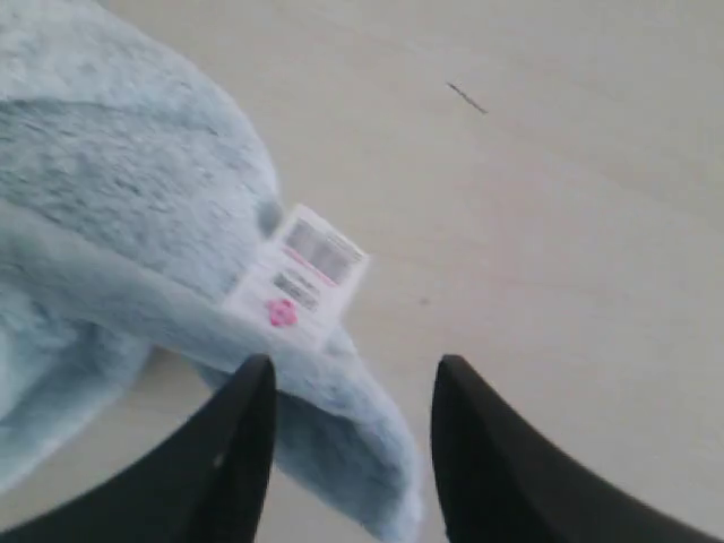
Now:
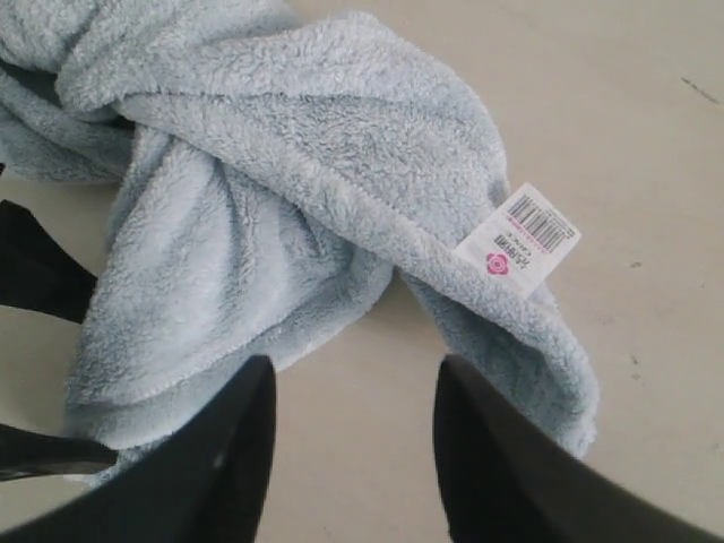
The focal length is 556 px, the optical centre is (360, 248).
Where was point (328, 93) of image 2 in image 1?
[9, 97]
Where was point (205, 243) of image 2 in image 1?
out of view
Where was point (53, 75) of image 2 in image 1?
out of view
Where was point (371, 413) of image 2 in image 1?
hidden
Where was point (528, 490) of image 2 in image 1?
on the gripper
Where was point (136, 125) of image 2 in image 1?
out of view
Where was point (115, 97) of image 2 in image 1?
out of view
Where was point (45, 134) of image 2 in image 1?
out of view
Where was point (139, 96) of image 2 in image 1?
out of view
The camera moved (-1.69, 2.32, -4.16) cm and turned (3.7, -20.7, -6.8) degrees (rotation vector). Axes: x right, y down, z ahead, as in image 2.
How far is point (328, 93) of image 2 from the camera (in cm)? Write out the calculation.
In image 1: (9, 97)
Lens distortion: small
With the camera's turn undone = (9, 97) rotated by (-3.7, 20.7, 6.8) degrees = (263, 129)
Disparity in x = 263 - 328 = -65 px
Pixels from centre = 263 - 360 = -97 px
Depth = (focal length * move right - pixels from centre * move ahead) / disparity = (556 * (-1.69) - (-97) * (-4.16)) / (-65) = (-939.64 - 403.52) / (-65) = -1343.16 / (-65) = 20.7 cm
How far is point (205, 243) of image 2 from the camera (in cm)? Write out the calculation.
In image 1: out of view, so can't triangulate
Depth ~ 21.3 cm
